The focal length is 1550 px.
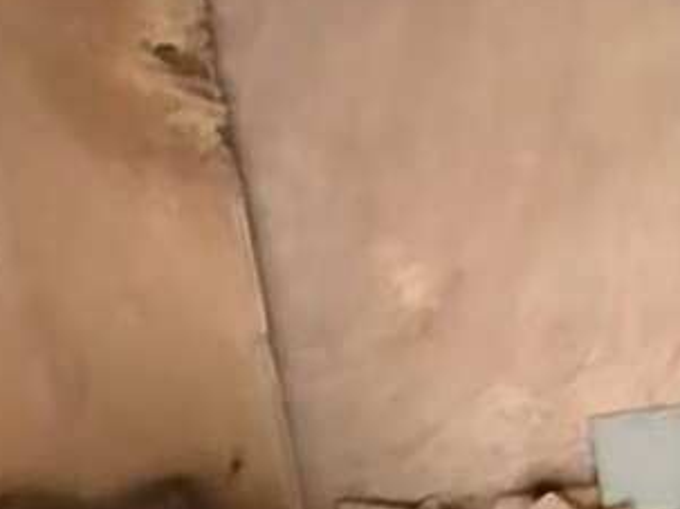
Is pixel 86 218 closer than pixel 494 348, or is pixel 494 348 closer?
pixel 86 218

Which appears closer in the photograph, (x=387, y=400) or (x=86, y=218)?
(x=86, y=218)

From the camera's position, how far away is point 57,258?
75.9 centimetres

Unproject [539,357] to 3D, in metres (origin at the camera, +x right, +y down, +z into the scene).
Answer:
(0.118, 0.061, 0.914)

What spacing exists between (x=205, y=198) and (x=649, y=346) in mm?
298

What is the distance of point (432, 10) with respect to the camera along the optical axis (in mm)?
810

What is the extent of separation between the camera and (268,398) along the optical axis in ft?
2.80

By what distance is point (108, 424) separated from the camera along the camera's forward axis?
0.83 metres

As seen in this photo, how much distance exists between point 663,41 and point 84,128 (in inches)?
12.56

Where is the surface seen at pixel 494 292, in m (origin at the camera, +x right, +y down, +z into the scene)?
(0.090, 0.022, 0.894)

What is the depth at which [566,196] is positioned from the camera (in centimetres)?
87.7

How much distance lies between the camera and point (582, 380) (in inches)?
36.43

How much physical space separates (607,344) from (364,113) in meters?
0.21

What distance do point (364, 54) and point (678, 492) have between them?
33.0cm

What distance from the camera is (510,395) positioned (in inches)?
36.23

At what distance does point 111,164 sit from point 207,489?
176mm

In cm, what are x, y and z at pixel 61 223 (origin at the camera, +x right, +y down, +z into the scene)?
(-13.1, -1.5, 75.7)

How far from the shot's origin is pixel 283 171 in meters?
0.85

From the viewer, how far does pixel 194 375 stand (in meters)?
0.83

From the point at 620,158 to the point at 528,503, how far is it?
214 millimetres
